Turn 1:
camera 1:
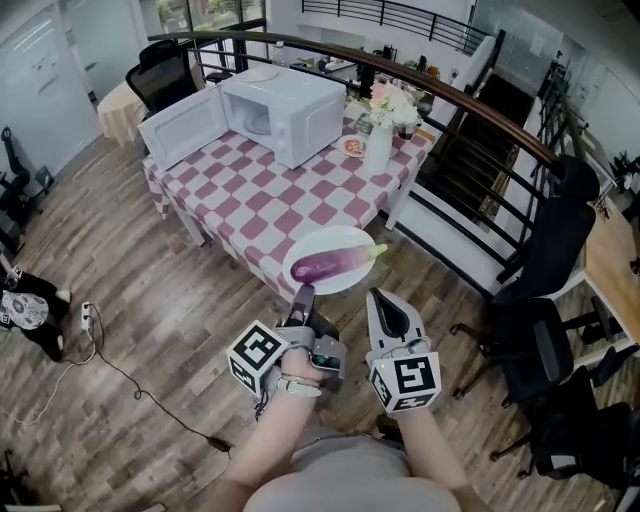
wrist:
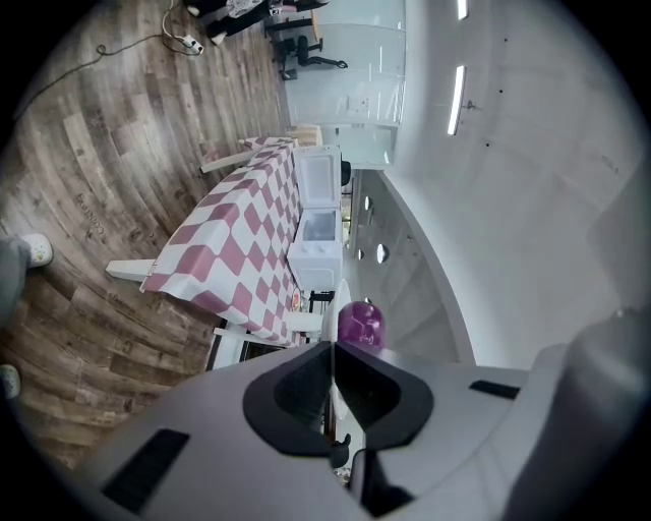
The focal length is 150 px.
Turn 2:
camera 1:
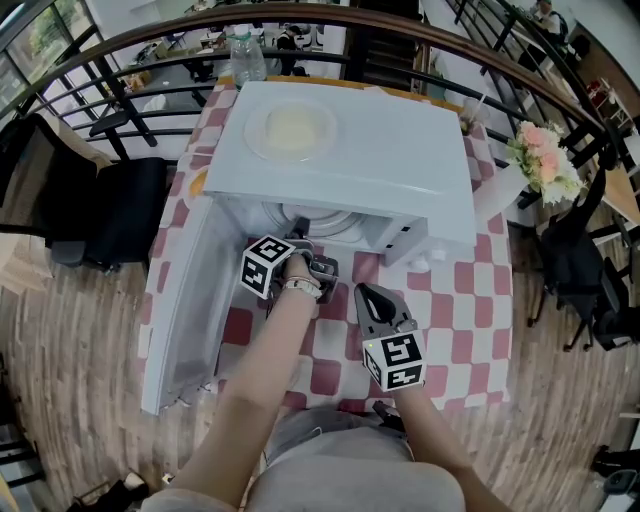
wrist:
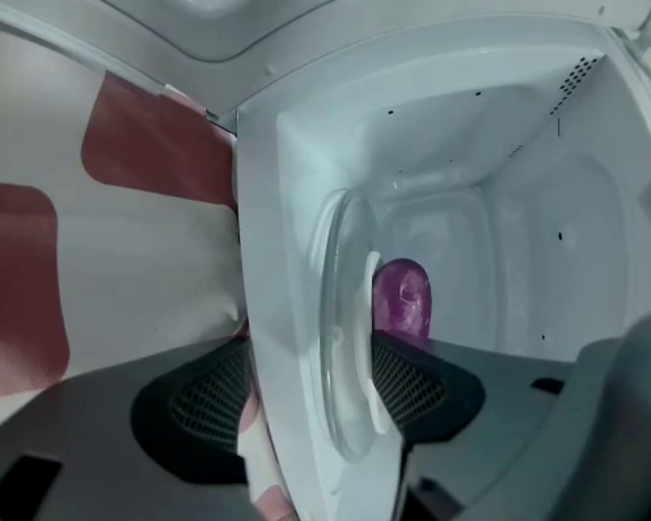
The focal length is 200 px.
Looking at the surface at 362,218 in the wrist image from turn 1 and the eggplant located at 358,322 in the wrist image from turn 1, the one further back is the surface at 362,218 in the wrist image from turn 1.
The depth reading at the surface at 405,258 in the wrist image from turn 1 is 4322 millimeters.
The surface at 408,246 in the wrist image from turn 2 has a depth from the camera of 299 millimeters.
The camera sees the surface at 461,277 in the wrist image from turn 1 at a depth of 1328 millimeters.
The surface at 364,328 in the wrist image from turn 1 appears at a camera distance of 111 millimeters.
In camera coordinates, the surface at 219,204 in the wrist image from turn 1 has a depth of 318 millimeters.
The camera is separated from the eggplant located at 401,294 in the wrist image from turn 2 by 128 millimeters.
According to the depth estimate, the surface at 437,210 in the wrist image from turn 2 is 275 millimeters from the camera.
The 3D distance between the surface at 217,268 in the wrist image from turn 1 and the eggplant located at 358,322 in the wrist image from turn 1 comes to 284 millimeters.
